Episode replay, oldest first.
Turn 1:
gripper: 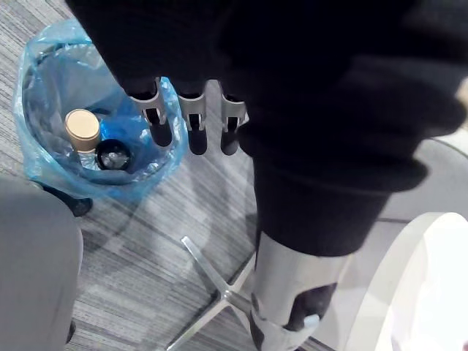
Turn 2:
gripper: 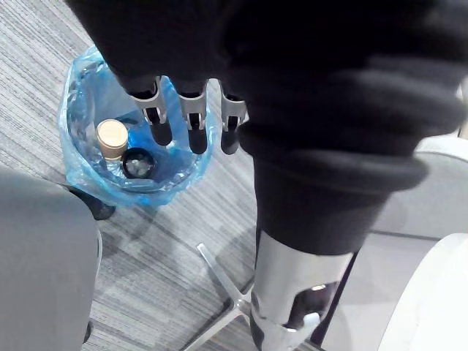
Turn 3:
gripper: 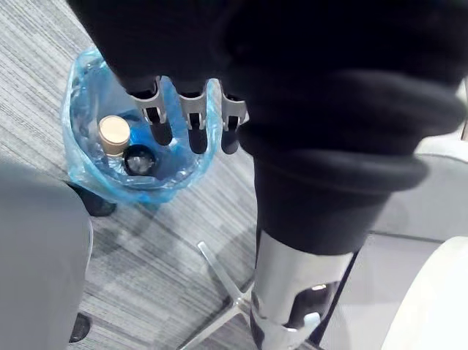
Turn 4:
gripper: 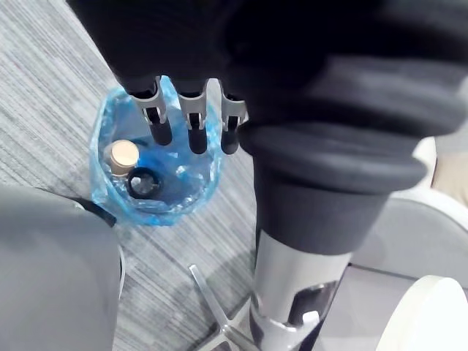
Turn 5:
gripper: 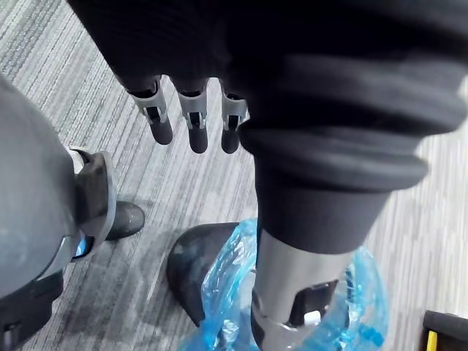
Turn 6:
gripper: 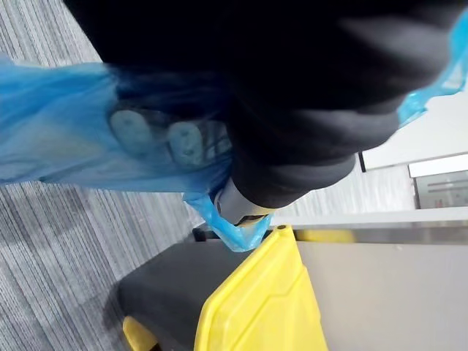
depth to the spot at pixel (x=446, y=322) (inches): 15.3
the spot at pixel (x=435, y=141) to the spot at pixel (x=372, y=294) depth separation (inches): 47.6
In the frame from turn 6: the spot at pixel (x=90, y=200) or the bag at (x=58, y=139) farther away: spot at pixel (x=90, y=200)
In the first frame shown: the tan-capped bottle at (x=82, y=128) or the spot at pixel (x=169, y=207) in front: tan-capped bottle at (x=82, y=128)
